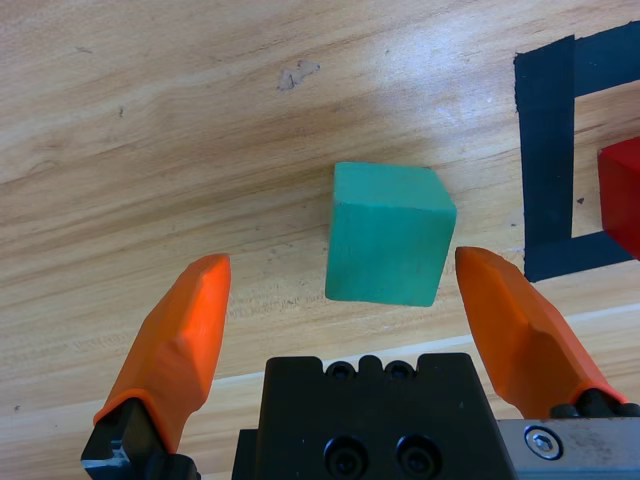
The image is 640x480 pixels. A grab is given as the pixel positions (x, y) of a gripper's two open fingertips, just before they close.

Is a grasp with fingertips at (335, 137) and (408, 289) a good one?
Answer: Yes

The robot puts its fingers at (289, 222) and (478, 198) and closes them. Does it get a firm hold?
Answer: Yes

